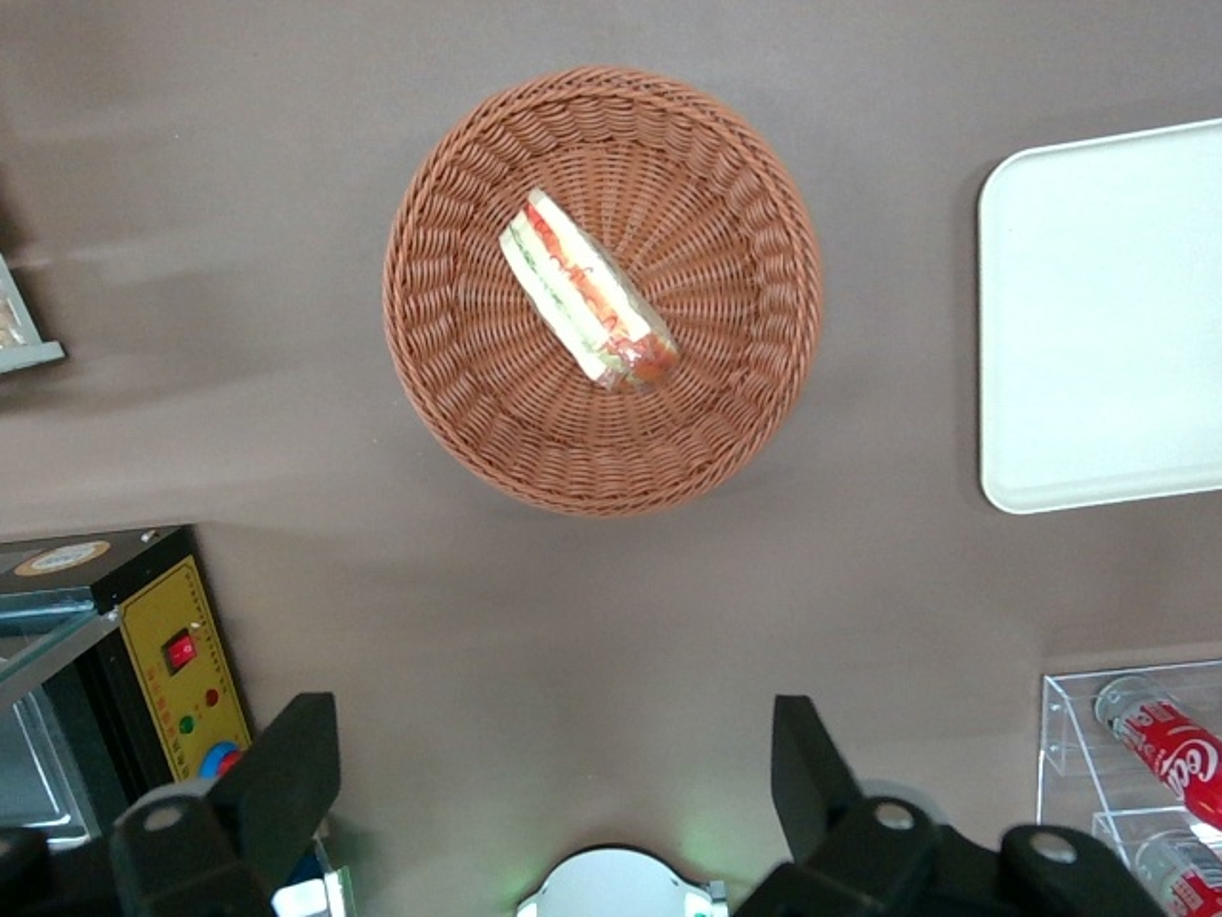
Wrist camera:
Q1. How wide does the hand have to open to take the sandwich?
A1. 5.2 centimeters

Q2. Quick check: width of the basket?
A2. 29.1 centimeters

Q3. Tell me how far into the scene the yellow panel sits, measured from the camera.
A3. 54.5 centimeters

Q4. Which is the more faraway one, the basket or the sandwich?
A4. the basket

